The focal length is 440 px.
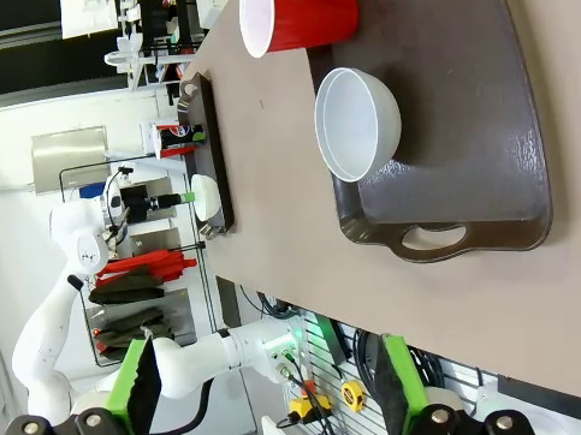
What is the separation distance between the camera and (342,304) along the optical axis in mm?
607

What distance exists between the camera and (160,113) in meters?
4.45

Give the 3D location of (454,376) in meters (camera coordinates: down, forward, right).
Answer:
(0.243, 0.612, 0.255)

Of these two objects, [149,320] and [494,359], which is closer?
[494,359]

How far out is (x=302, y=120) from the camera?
61.6 centimetres

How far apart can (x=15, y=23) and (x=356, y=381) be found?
16.589 ft

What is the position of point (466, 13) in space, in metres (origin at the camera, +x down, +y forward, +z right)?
(-0.168, 0.315, 0.147)

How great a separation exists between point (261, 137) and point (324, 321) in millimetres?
441

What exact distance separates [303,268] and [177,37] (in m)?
2.75

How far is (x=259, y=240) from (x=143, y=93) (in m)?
4.06

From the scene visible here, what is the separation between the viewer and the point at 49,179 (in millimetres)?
4061

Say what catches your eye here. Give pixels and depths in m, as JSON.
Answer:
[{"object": "pale grey bowl", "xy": [357, 124], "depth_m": 0.463}, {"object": "red cup", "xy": [297, 12], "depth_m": 0.406}]

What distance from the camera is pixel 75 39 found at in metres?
4.12

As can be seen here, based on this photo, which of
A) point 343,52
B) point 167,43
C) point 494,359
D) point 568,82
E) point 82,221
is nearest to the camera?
point 568,82

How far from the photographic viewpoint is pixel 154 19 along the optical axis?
2.89m

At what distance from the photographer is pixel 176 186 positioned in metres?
4.54

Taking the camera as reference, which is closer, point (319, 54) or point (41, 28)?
point (319, 54)

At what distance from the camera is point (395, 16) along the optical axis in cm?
39.1
